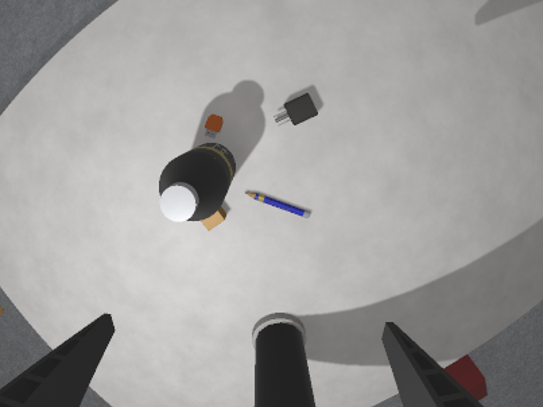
viewer distance to the charger at (298, 109): 38.9 centimetres
range the bottle at (200, 179) to the cube at (214, 218): 15.1 centimetres
farthest of the bottle at (200, 179) and the plug at (213, 126): the plug
the pencil at (279, 204) z-depth: 44.0 centimetres
depth at the cube at (214, 218): 42.2 centimetres
